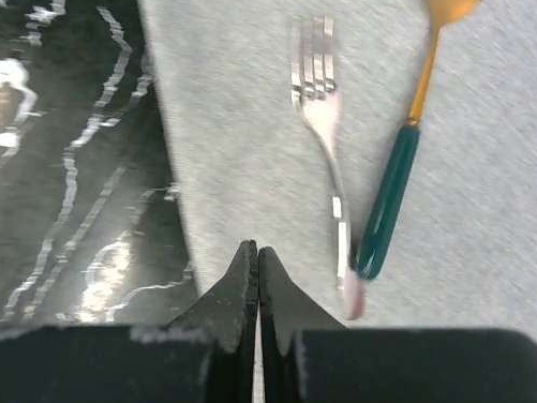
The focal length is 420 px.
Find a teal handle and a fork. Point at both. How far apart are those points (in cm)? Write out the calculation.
Teal handle: at (373, 247), depth ≈ 22.8 cm
Fork: at (316, 98), depth ≈ 21.5 cm
Gap across the image ≈ 8.4 cm
Depth gap = 22.8 - 21.5 = 1.3 cm
Straight-line distance = √(gap across the image² + depth gap²) = √(8.4² + 1.3²) = 8.5 cm
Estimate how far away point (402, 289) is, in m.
0.250
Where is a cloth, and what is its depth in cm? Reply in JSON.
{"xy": [497, 236], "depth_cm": 25.7}
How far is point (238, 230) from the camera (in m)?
0.221
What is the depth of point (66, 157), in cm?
19.8
